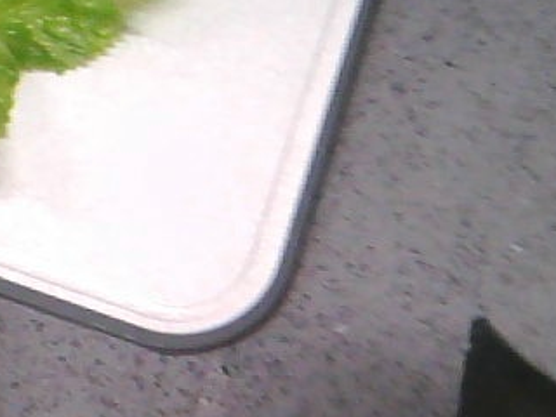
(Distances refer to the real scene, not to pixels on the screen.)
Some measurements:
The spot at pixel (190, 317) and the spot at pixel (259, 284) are twenty-eight millimetres apart.
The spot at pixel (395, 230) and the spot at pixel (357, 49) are seventy-seven millimetres apart.
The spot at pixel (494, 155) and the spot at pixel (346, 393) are one hundred ten millimetres apart.
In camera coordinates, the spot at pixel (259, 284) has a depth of three hundred eight millimetres.
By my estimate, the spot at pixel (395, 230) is three hundred twenty-seven millimetres from the camera.
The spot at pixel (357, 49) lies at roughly three hundred fifty-one millimetres from the camera.
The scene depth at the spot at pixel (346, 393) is three hundred two millimetres.
